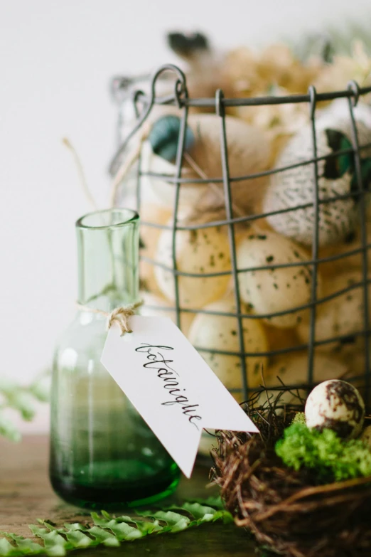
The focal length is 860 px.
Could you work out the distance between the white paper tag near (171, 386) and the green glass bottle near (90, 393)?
5.4 cm

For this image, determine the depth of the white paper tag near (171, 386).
31.0 cm

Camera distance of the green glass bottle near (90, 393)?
35.2 cm

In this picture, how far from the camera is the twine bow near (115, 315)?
32.6 cm

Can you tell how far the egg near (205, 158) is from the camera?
36.1 cm

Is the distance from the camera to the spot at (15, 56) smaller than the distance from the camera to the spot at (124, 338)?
no

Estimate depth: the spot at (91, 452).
35.0 cm

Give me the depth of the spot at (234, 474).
28.5 cm

